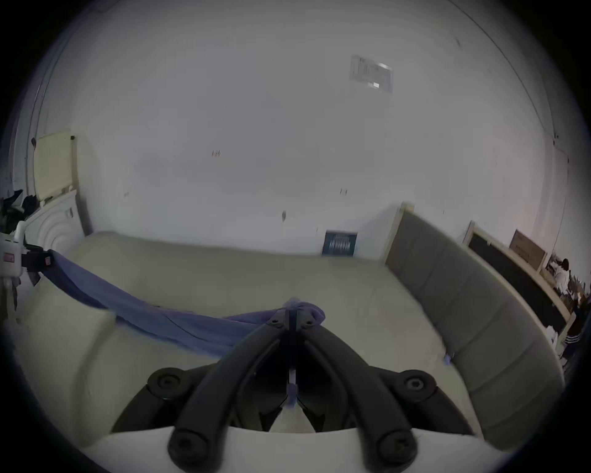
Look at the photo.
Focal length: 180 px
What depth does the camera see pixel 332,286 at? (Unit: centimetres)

That's 66.7 centimetres.

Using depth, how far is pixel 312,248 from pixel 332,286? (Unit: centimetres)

About 27.7 centimetres apart.

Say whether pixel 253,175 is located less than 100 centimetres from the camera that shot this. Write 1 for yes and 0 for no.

1

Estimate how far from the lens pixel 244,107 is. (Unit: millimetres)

590 millimetres or so.

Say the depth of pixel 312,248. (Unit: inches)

Maybe 35.4 inches.

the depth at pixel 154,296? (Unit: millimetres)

It's about 473 millimetres away.

